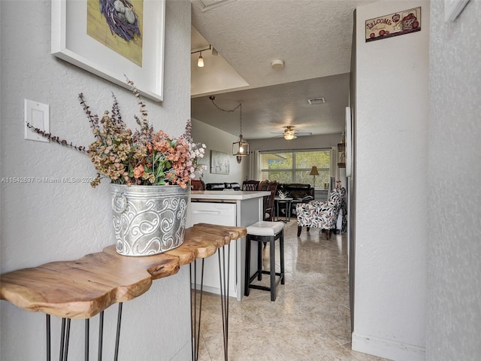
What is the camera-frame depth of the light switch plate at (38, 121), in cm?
73.7
